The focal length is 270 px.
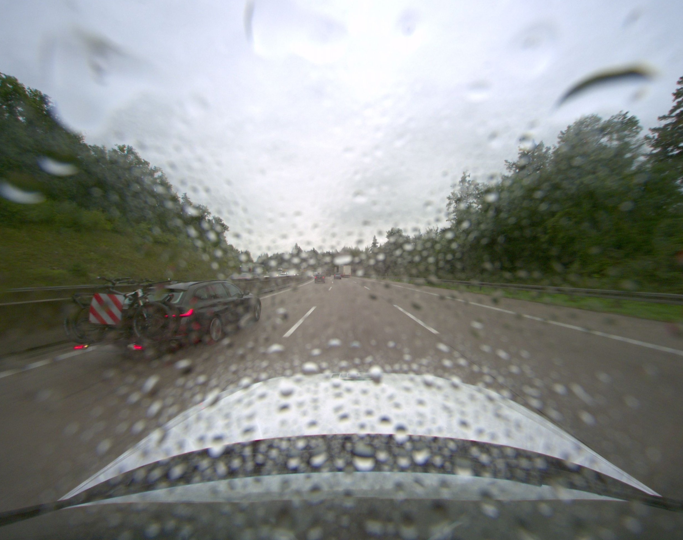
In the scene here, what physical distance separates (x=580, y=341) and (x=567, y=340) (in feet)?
0.70

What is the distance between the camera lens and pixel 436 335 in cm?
632

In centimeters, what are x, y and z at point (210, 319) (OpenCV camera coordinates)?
(-281, 105, 581)

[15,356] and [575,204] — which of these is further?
[575,204]

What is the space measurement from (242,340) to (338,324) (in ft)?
9.01

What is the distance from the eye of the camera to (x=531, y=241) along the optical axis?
19186 millimetres

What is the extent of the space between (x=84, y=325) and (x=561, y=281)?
70.4 ft

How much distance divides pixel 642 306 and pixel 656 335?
492 cm

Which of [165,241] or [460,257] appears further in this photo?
[165,241]

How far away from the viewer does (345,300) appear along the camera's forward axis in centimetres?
1524

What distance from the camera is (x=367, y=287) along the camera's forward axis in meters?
26.9

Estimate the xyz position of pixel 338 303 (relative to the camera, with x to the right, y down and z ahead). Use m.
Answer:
(-0.12, 1.70, 13.53)

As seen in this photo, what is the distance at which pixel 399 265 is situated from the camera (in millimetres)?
65653

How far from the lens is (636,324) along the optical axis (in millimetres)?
7045

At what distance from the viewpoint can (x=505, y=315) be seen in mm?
8798

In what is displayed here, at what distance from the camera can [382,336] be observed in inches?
250

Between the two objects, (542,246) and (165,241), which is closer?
(542,246)

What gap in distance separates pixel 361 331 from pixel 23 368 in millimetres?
5608

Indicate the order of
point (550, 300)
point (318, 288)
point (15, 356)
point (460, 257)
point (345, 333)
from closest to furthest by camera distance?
1. point (15, 356)
2. point (345, 333)
3. point (550, 300)
4. point (318, 288)
5. point (460, 257)

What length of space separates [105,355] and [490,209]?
26699 mm

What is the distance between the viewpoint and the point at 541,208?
1814 cm

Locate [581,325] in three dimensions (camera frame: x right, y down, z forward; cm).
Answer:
(649, 148, 702)

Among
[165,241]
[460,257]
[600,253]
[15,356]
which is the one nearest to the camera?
[15,356]
